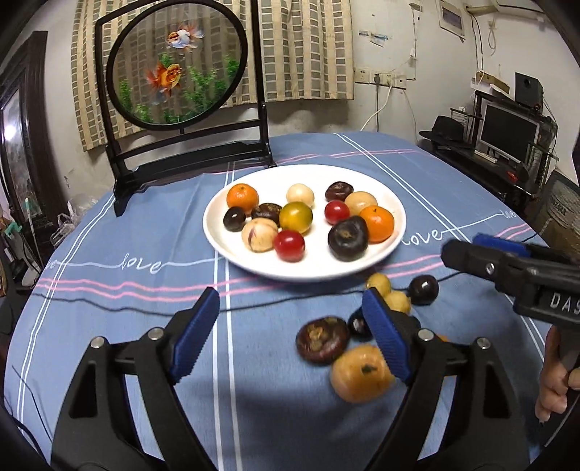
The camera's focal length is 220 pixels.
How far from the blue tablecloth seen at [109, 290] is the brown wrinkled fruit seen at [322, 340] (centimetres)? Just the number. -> 25.3
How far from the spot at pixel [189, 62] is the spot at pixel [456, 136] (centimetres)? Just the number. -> 127.6
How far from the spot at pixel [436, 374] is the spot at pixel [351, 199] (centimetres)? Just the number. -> 25.2
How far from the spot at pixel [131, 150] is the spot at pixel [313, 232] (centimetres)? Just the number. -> 42.3
